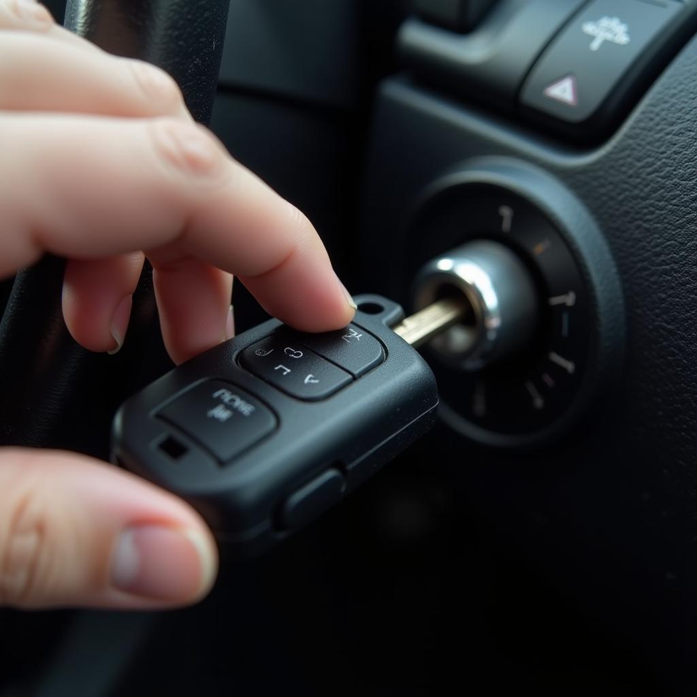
<question>how far away is the metal key blade at column 432, row 320 from the key fob button at column 220, row 417
Use meters. Answer in a sentence.</question>
<answer>Measured in 3D, the distance from the key fob button at column 220, row 417 to the metal key blade at column 432, row 320 is 0.081m.</answer>
<question>Give the depth of the black key fob relative to the camera. Use meters. Answer in a sentence.</question>
<answer>Measured from the camera, the black key fob is 0.219m away.</answer>
<question>Using depth, how far is the point at column 464, row 461 from the black key fob at column 279, row 424 in meters? Answer in a sentence.</question>
<answer>Between the point at column 464, row 461 and the black key fob at column 279, row 424, the distance is 0.134m.</answer>
<question>The metal key blade and the key fob button at column 220, row 417: which one is nearer to the camera? Answer in a sentence.</question>
<answer>The metal key blade and the key fob button at column 220, row 417 differ in depth, and the closer of them is the key fob button.</answer>
